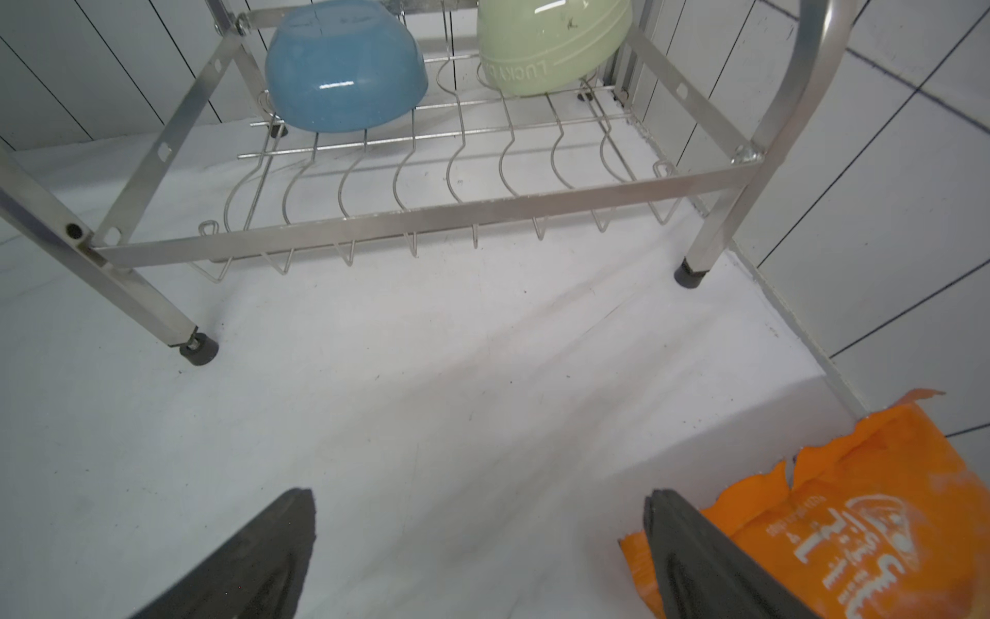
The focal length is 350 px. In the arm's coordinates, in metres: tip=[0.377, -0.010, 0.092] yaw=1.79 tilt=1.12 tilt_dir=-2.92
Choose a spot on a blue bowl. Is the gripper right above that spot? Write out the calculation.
Blue bowl: at (345, 69)
Spot straight below the gripper: (486, 542)
Gap right in the image ≈ -0.090 m
Gap up in the image ≈ 0.232 m
Image right, in the arm's axes = (cos(yaw), sin(yaw)) = (cos(1.79), sin(1.79)) = (-0.217, 0.976)
Image up, in the arm's axes = (-sin(yaw), cos(yaw)) = (-0.976, -0.217)
Move = gap right * image right + gap up * image up = -0.090 * (-0.217, 0.976) + 0.232 * (-0.976, -0.217) = (-0.207, -0.138) m
Target = tip + move = (0.377, -0.010) + (-0.207, -0.138) = (0.170, -0.148) m
Length of the move = sqrt((-0.207)^2 + (-0.138)^2) = 0.249 m
Lined up (within 0.02 m)? 0.249 >= 0.02, so no
